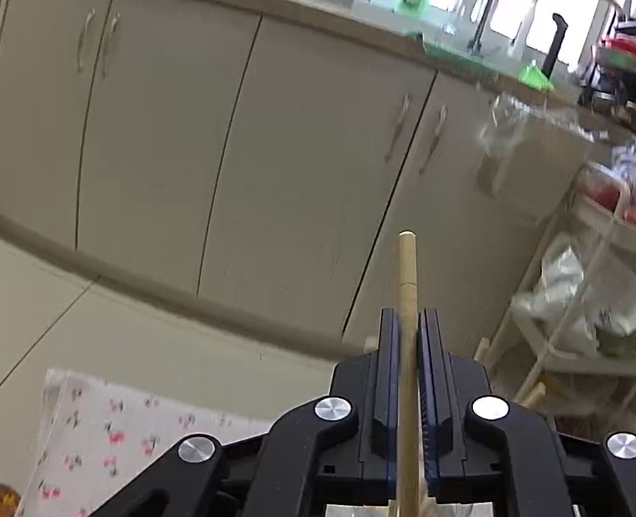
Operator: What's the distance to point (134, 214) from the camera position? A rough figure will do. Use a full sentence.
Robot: The range from the camera to point (134, 214) is 40 inches.
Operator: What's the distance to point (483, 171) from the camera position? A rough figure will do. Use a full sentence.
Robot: The range from the camera to point (483, 171) is 32 inches.
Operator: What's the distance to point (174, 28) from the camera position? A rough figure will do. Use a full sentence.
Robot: The range from the camera to point (174, 28) is 32 inches.
